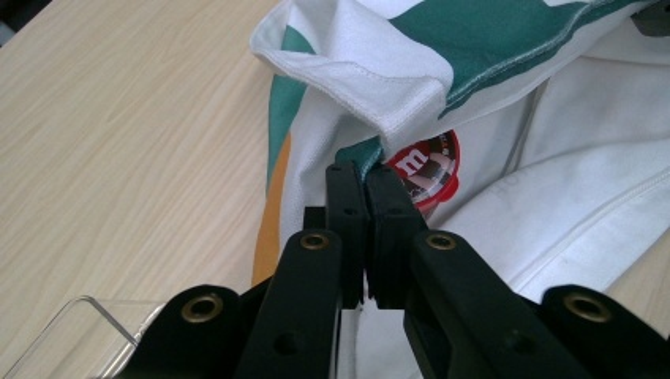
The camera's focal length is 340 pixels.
Tell me the distance from the camera to pixel (443,45). Use m.
Answer: 0.160 meters
Give a pixel on a folded hem, and its distance along the optical axis in m.
Answer: (395,119), 0.104 meters
Find the depth of pixel (666,206). Use m.
Answer: 0.208 meters
